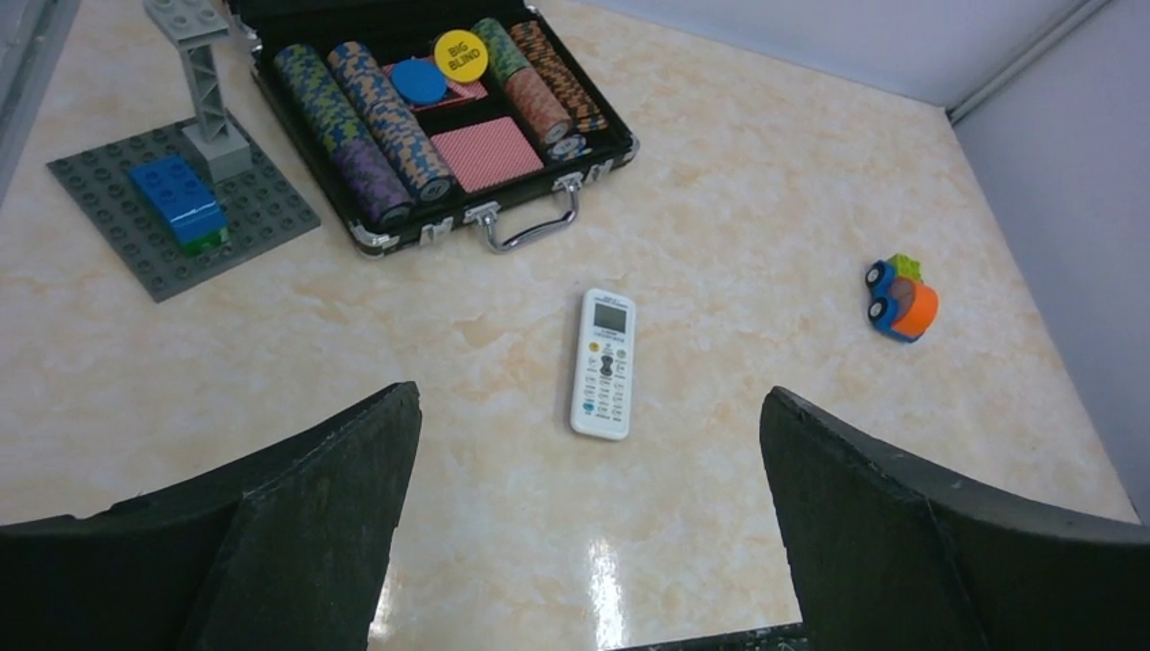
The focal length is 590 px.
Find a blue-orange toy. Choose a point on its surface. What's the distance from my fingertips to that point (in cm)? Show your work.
Where the fingertips would meet: pixel (584, 401), depth ≈ 14.9 cm
Blue-orange toy: pixel (903, 301), depth ≈ 63.2 cm
Forward = object depth − fingertip depth = 63.2 − 14.9 = 48.3 cm
Right of the fingertips ≈ 34.7 cm
Down from the fingertips ≈ -4.5 cm
Total distance = √(forward² + right² + down²) = √(48.3² + 34.7² + (-4.5)²) = 59.6 cm
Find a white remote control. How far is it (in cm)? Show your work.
Location: (605, 356)
Edge pixels: (576, 362), (631, 367)
Size in pixels = √((631 − 576)² + (367 − 362)²) = 55 px
True size ≈ 4.8 cm
Depth = focal length × true size ÷ size in pixels = 590 × 4.8 ÷ 55 = 51.5 cm
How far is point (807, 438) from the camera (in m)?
0.115
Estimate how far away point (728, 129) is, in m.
0.719
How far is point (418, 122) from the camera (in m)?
0.496
